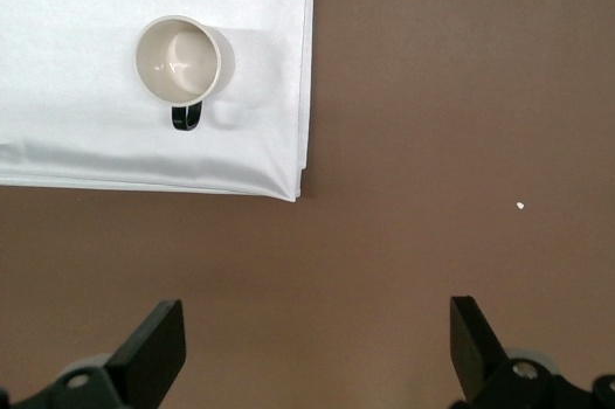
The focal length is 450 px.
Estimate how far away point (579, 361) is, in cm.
62.3
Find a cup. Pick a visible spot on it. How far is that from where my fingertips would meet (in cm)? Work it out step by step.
Where the fingertips would meet: pixel (318, 304), depth ≈ 16.4 cm
Cup: pixel (184, 55), depth ≈ 55.4 cm
Ahead = object depth - fingertip depth = 55.4 - 16.4 = 39.0 cm
Right of the fingertips ≈ -19.1 cm
Down from the fingertips ≈ -16.3 cm
Straight-line distance = √(ahead² + right² + down²) = √(39.0² + (-19.1)² + (-16.3)²) = 46.4 cm
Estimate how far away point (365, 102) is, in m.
0.566
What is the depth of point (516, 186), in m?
0.583
